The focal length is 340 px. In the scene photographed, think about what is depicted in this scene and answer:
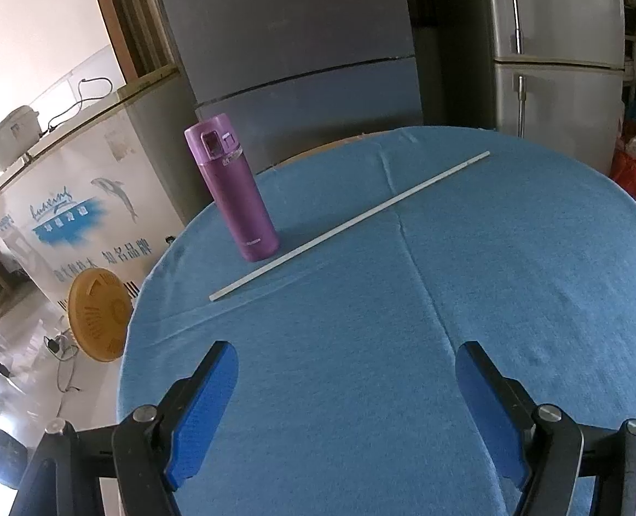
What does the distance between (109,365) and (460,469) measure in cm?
150.1

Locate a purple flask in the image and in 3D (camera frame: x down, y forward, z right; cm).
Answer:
(231, 194), at (-8.6, 44.6, -11.9)

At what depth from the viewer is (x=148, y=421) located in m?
0.072

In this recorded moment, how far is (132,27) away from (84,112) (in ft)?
2.524

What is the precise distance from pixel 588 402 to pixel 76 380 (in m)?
1.795

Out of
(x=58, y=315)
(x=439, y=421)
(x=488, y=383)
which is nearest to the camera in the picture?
(x=488, y=383)

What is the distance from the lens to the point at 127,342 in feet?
1.443

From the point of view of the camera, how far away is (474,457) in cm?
23.9

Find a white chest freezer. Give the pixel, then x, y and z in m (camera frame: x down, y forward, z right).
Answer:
(71, 204), at (-0.197, 1.011, -0.935)

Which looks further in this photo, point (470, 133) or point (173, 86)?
point (173, 86)

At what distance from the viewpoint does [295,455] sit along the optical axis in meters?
0.286

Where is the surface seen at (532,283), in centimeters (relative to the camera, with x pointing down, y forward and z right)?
(3.3, 35.4, 26.3)

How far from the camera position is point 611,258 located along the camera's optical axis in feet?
1.105

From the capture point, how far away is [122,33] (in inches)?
44.26

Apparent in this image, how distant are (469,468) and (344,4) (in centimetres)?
86.0

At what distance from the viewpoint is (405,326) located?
1.198 ft

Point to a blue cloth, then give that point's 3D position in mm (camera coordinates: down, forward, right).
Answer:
(400, 319), at (71, 375, 94)

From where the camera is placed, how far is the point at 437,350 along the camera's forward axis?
1.089ft

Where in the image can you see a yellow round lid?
[99,314]

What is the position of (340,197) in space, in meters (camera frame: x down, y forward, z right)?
(-0.107, 0.589, 0.039)

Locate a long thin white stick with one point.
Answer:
(350,224)

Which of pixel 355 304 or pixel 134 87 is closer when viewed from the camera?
pixel 355 304
